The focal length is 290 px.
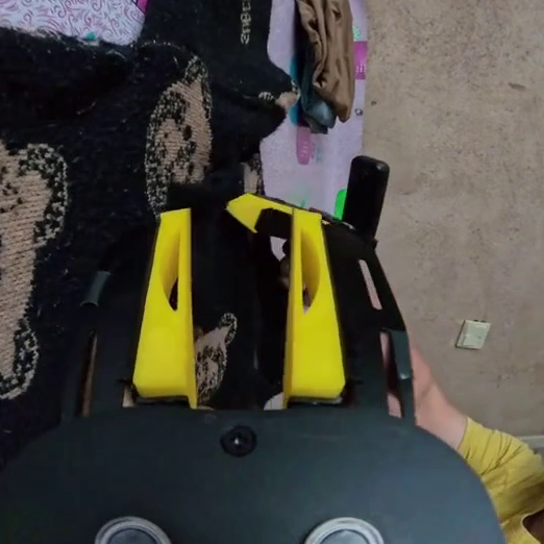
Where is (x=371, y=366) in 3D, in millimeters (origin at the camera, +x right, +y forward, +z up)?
(26, 74, -26)

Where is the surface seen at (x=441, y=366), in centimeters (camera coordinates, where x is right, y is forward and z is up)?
(52.7, 82.4, -31.3)

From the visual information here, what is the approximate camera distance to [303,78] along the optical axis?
38.7 cm

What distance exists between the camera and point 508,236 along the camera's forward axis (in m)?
0.654

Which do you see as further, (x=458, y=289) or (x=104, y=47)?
(x=458, y=289)

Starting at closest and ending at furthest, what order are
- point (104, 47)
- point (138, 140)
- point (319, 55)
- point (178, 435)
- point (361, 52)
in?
point (178, 435) < point (104, 47) < point (138, 140) < point (319, 55) < point (361, 52)

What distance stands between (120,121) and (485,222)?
2.812 feet

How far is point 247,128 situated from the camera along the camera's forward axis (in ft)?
0.692

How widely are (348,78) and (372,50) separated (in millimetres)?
260

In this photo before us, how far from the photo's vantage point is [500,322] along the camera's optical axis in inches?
28.49

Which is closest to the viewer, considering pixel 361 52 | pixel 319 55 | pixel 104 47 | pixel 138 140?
pixel 104 47

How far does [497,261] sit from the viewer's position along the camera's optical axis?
683 millimetres

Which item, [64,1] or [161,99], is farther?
[161,99]

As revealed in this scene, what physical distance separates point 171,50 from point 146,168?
0.067 meters

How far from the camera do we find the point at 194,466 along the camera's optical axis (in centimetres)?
4.8

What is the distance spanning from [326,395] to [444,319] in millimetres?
874

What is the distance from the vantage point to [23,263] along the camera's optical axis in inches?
3.56

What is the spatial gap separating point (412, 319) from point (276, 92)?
2.591 feet

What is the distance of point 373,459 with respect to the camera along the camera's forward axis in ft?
0.168

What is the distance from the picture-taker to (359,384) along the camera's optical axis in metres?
0.071

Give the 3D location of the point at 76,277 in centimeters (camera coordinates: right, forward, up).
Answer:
(-9.0, 11.8, -0.6)

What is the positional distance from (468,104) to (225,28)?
73.6 centimetres

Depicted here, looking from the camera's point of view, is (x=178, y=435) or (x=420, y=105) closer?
(x=178, y=435)
